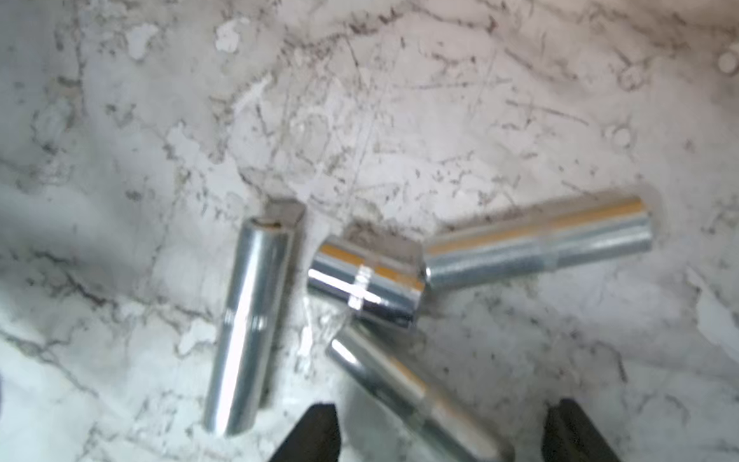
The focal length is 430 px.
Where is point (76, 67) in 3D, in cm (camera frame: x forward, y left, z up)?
(12.9, 7.8, 4.2)

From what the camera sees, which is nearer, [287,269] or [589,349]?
[589,349]

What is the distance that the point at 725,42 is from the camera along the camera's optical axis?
79 millimetres

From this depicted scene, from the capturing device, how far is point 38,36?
131mm

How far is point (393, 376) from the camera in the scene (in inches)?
3.94

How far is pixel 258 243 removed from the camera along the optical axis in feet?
0.352

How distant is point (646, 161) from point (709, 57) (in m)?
0.025

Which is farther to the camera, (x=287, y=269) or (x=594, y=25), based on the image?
(x=287, y=269)

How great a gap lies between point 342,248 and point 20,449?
108 millimetres

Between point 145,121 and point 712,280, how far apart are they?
5.68 inches

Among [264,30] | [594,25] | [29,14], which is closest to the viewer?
[594,25]

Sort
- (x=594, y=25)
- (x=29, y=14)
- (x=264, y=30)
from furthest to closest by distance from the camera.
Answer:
(x=29, y=14)
(x=264, y=30)
(x=594, y=25)

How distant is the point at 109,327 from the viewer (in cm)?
13.0

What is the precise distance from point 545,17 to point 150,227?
0.112 m

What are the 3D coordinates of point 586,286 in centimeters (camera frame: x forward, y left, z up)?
(9.3, -5.0, -1.2)

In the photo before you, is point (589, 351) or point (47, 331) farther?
point (47, 331)

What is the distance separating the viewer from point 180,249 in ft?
0.403

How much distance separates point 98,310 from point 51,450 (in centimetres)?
3.8

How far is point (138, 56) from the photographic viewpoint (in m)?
0.123

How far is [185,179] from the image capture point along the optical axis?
0.397ft

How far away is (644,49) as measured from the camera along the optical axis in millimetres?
84

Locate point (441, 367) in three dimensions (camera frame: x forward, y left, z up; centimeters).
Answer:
(10.4, -1.8, -3.0)

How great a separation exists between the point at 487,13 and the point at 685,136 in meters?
0.052
